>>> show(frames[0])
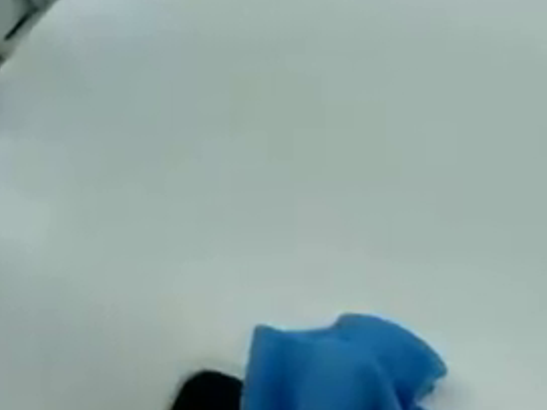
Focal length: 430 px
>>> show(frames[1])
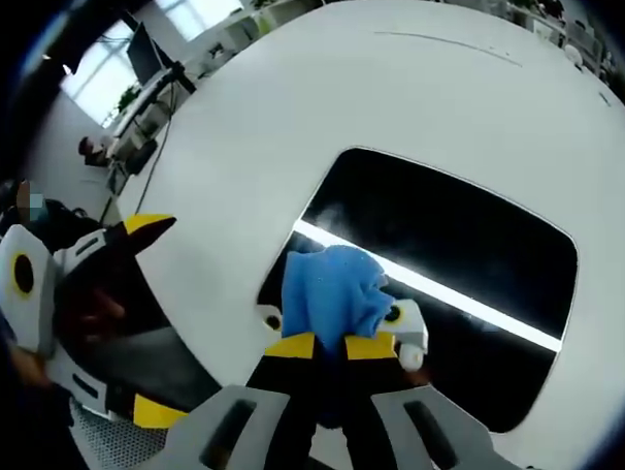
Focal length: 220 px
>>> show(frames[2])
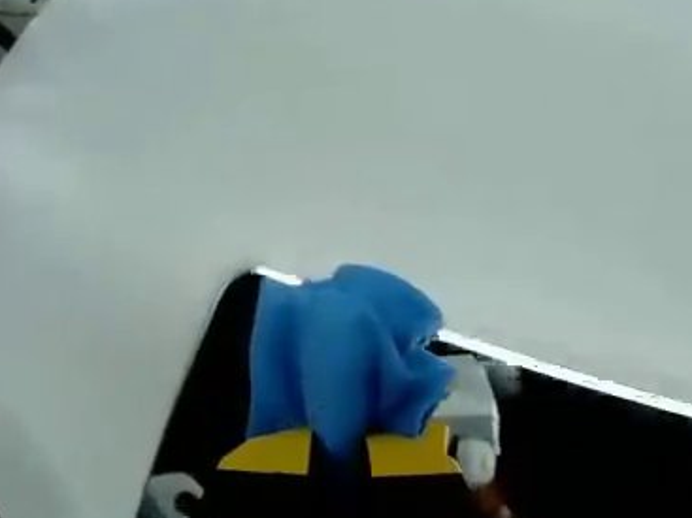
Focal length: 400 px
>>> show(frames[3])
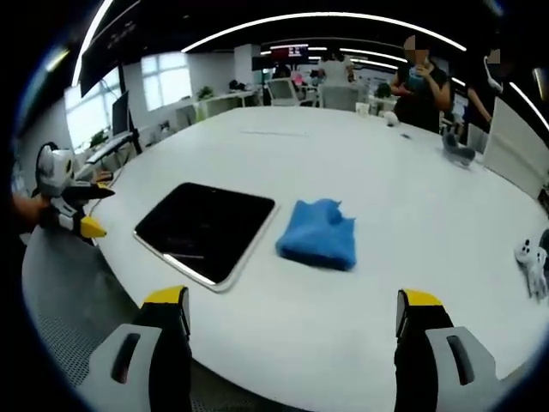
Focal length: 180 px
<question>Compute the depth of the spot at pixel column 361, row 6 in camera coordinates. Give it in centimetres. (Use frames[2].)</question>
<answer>About 20.4 centimeters.</answer>
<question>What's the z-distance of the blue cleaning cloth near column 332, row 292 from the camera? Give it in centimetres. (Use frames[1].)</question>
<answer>Depth: 10.9 centimeters.</answer>
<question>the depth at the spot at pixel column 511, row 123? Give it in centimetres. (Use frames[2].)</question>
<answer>16.1 centimeters, roughly.</answer>
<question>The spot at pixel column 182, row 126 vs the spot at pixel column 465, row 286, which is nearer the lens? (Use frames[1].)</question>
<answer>I'd say the spot at pixel column 465, row 286.</answer>
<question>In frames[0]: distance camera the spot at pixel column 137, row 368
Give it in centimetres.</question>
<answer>Roughly 17.3 centimeters from the viewpoint.</answer>
